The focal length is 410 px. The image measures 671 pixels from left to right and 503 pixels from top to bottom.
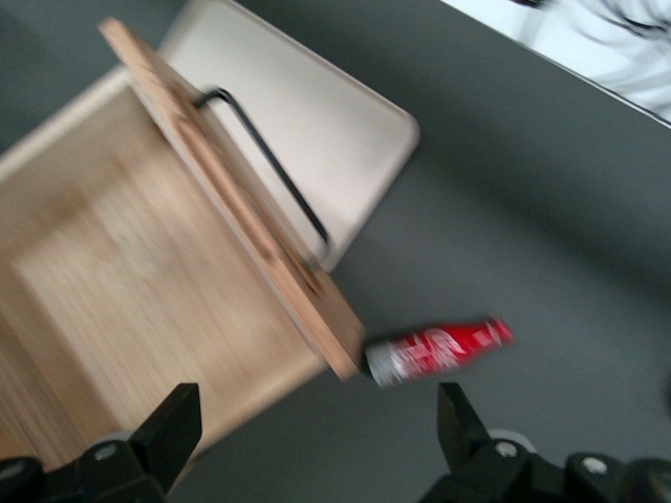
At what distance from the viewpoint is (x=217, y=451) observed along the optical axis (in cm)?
61.6

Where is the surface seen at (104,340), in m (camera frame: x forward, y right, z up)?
(0.367, -0.216, -0.081)

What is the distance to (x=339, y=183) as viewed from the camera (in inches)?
22.80

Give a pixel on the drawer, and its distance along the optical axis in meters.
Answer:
(135, 304), 0.363 meters

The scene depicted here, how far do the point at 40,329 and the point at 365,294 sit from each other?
0.380m

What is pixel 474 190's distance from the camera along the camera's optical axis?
0.559 meters

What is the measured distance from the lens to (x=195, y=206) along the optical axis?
355 mm

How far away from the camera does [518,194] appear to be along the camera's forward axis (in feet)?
1.817

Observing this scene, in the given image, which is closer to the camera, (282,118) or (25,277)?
(25,277)

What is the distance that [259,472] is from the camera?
61.3 centimetres

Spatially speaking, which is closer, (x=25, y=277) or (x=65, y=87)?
(x=25, y=277)

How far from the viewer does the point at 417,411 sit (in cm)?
58.2

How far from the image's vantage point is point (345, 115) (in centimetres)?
57.2

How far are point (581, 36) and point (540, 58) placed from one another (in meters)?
0.065

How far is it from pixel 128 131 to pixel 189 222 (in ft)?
0.300

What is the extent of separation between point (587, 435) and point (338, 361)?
0.494 m

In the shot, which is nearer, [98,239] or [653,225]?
[98,239]

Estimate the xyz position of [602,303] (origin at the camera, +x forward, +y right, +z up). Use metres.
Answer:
(0.551, 0.361, -0.071)
